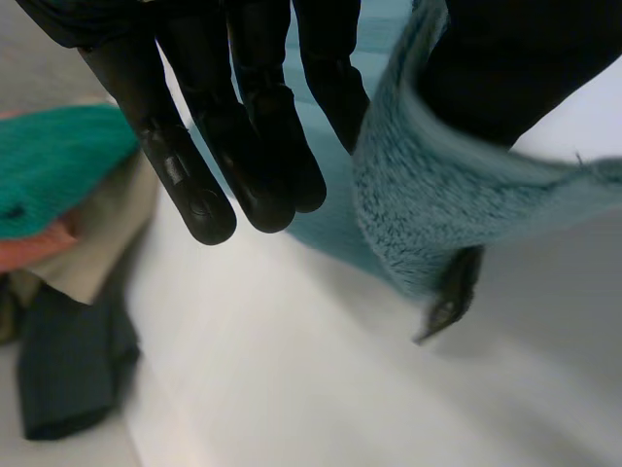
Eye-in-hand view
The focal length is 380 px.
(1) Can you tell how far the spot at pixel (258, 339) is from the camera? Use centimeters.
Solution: 25.6 centimeters
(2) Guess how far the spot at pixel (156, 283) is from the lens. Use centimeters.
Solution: 36.1 centimeters
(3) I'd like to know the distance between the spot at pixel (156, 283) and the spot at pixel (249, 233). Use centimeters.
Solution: 13.6 centimeters
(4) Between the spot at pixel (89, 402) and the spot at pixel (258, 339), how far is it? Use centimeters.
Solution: 18.0 centimeters
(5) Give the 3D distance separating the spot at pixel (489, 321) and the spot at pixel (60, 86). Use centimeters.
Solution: 72.0 centimeters
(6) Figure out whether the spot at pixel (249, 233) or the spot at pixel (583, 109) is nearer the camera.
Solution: the spot at pixel (583, 109)
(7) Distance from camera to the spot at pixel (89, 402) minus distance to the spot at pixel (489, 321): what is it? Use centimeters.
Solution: 15.1 centimeters
